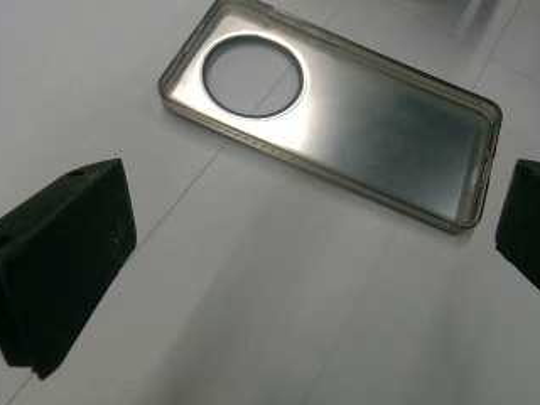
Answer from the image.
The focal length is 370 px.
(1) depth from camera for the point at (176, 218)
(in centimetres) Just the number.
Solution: 16.8
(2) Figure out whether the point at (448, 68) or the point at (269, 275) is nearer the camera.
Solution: point at (269, 275)
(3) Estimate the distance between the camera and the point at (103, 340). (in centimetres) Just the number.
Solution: 14.8
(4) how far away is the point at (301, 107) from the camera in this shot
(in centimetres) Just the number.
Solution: 19.1
